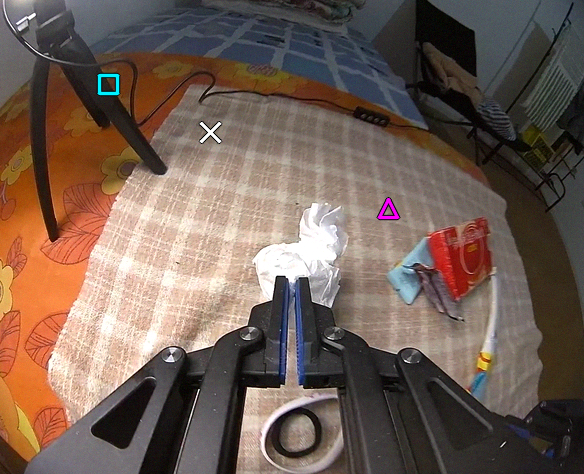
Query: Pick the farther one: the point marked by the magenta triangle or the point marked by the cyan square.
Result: The point marked by the magenta triangle.
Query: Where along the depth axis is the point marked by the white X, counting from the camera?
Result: Roughly 24.1 cm.
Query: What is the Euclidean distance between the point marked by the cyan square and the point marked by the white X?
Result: Roughly 13.2 cm.
